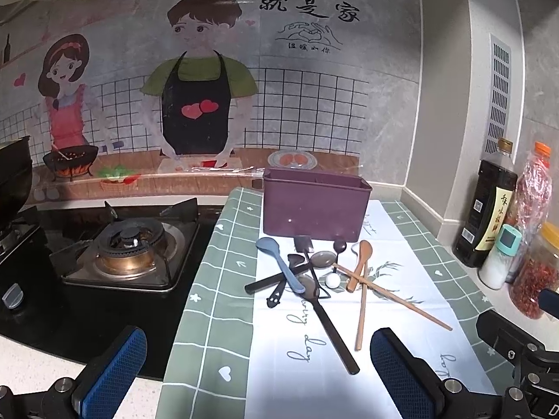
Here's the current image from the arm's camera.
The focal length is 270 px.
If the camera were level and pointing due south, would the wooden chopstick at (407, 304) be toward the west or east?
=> west
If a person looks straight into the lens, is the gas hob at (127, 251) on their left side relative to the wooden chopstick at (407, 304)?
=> no
